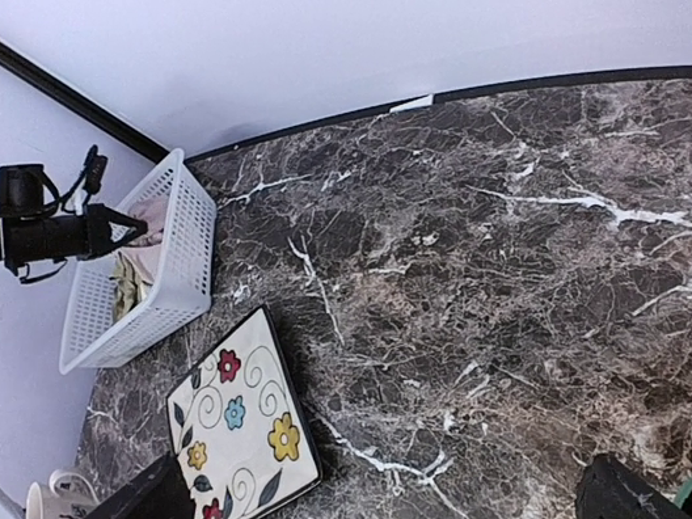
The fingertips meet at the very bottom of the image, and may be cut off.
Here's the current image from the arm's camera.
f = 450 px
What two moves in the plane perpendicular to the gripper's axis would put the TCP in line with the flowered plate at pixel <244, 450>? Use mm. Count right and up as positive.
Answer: (-144, -254)
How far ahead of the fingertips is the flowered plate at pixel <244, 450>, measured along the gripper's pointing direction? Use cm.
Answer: 24.7
